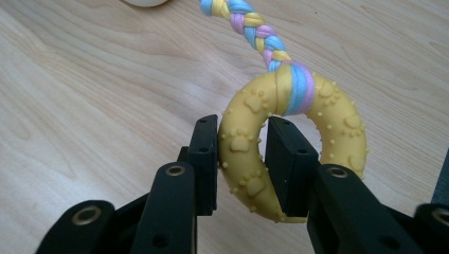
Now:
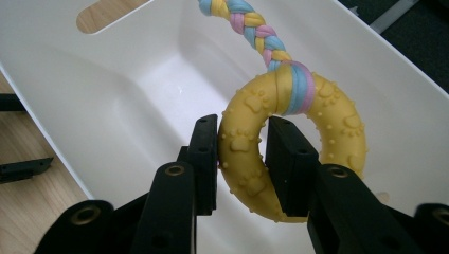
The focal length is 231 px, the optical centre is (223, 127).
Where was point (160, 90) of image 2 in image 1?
out of view
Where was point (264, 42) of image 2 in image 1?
moved
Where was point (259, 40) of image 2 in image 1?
moved
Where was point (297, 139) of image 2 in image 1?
on the gripper
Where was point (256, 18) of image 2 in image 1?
moved
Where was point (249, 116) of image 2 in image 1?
moved
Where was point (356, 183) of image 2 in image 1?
on the gripper
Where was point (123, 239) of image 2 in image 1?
on the gripper
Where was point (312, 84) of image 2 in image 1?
moved
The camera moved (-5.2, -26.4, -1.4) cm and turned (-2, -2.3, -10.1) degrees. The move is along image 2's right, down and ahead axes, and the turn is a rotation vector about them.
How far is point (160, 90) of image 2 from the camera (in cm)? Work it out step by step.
In image 1: out of view, so can't triangulate
Estimated depth ≈ 27.7 cm
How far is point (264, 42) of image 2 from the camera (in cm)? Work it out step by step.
In image 1: it moved, so can't triangulate
Estimated depth ≈ 11.1 cm
